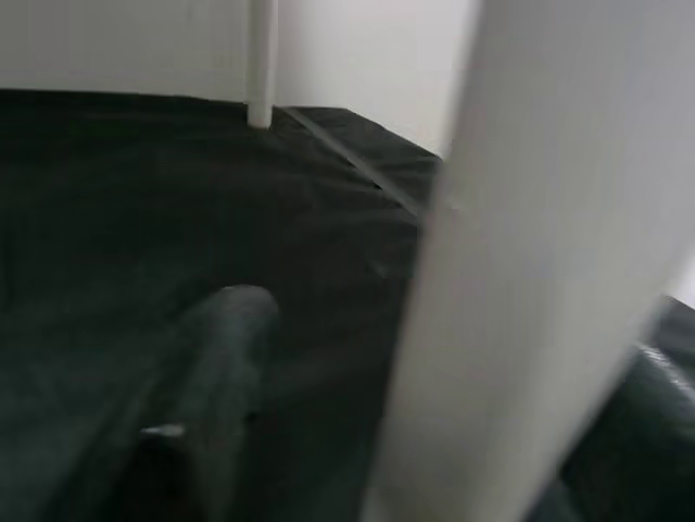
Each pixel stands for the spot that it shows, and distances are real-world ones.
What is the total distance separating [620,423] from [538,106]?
4.9 centimetres

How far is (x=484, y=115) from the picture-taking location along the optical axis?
6.8 centimetres

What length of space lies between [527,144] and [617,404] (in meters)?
0.043

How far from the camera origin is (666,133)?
0.196 ft

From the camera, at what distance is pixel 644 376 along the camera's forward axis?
0.068m

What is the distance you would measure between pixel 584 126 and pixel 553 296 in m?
0.026

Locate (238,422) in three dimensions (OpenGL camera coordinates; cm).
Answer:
(-1.6, -2.5, -6.6)

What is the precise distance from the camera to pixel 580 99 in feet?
0.204

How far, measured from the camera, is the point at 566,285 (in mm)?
69

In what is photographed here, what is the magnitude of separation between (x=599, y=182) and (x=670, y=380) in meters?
0.032

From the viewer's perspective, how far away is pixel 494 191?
0.070 metres

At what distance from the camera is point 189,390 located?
2.38 inches

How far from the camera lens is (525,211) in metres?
0.068

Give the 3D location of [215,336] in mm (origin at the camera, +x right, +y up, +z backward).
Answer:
(-21, -13, -70)

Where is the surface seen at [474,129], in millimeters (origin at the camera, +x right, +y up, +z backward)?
(20, 20, -70)

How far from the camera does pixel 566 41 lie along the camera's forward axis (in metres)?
0.060
